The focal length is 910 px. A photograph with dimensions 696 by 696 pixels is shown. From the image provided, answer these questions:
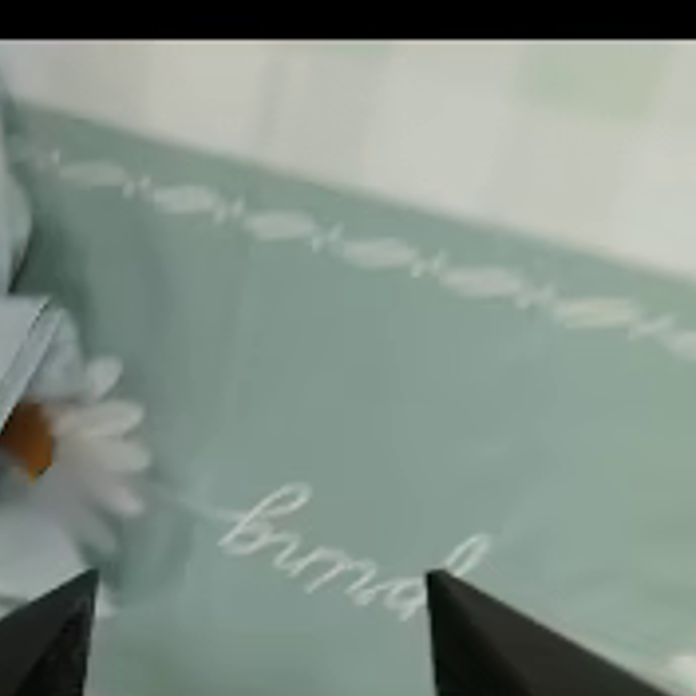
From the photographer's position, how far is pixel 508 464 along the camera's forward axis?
320 mm

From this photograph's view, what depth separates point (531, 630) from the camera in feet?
0.527

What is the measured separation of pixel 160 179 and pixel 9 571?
17.5 cm

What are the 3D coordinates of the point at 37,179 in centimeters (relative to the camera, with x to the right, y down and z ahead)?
(-11.9, -6.5, 34.3)

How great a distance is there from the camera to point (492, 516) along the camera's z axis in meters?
0.326

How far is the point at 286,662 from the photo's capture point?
365 mm

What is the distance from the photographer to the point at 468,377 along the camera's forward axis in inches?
12.51

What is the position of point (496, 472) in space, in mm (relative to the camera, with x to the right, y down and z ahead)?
(52, 44, 322)

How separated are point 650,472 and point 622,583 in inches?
1.64

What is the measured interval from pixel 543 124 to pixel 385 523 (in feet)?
0.486

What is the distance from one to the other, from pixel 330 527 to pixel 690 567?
0.125 metres

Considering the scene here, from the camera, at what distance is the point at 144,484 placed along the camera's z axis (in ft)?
1.182

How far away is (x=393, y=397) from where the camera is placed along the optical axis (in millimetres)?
326

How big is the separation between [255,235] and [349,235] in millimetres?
35

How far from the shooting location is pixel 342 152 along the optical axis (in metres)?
0.314

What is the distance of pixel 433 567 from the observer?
337 mm

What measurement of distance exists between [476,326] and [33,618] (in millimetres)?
195

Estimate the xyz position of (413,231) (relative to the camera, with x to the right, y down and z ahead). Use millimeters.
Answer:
(22, -39, 313)
